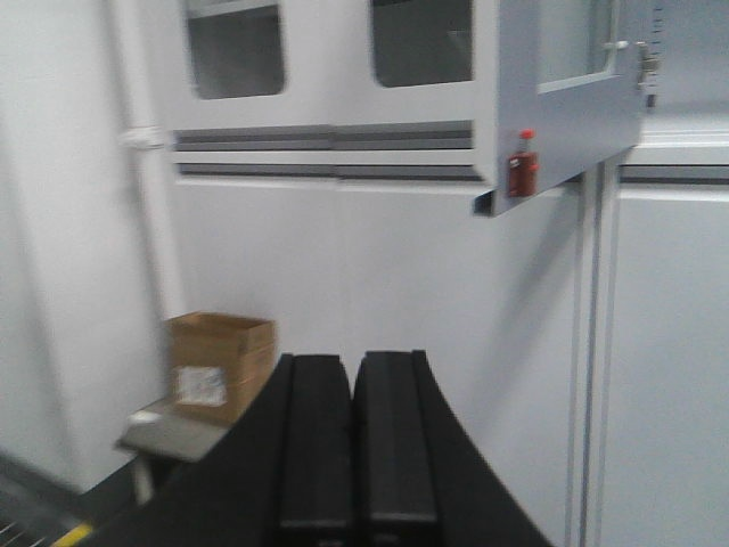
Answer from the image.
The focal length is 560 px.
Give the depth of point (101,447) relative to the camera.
1.41 m
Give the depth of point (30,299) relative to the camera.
1.27 m
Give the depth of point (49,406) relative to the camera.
1.36 m
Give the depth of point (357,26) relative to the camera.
0.91 m
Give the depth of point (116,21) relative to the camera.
1.22 m
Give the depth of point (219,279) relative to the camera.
1.26 m
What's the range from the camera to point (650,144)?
0.75 m
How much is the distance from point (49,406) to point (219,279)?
0.54 m
